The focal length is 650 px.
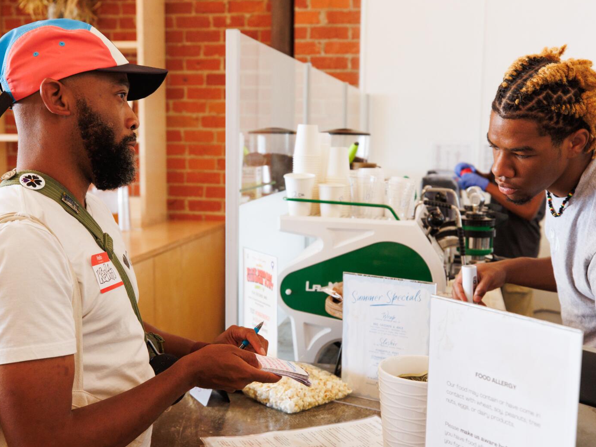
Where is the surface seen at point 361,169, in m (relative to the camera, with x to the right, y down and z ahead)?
(0.20, -0.17, 2.10)

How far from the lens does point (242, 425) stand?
1.35 metres

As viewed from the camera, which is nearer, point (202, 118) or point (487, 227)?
point (487, 227)

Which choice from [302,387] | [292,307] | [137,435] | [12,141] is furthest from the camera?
[12,141]

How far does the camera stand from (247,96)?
2079 mm

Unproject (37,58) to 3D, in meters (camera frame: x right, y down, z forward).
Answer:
(-0.42, -0.27, 1.06)

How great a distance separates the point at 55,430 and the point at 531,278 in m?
1.32

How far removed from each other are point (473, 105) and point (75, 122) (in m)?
3.43

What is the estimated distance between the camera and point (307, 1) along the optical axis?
4.17 metres

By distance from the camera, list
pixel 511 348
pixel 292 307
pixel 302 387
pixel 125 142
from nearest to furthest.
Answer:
1. pixel 511 348
2. pixel 125 142
3. pixel 302 387
4. pixel 292 307

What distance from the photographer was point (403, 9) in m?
4.15

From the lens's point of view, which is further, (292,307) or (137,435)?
(292,307)

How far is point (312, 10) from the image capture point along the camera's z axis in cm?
419

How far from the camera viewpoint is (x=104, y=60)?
1.10m

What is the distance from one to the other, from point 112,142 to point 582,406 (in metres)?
0.85

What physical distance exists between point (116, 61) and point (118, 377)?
54 centimetres

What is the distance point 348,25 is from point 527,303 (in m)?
2.24

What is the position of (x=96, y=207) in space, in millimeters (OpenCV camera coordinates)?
(-387, -30, 1252)

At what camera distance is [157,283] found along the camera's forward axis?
10.7 feet

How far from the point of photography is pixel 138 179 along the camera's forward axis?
4.11m

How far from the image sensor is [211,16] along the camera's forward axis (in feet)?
13.9

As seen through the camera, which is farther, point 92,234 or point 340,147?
point 340,147

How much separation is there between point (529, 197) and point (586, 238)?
157 millimetres
